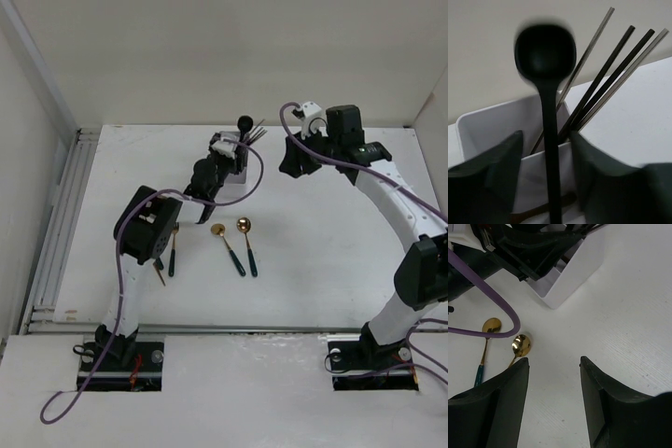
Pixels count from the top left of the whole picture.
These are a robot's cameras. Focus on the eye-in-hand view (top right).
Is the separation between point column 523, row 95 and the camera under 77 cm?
Yes
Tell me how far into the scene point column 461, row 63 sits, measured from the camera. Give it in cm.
About 27.4 cm
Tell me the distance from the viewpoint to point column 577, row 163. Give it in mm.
About 109 mm
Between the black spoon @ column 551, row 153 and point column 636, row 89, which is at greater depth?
Point column 636, row 89
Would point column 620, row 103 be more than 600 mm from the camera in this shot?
No
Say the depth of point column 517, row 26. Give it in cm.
About 28.2 cm
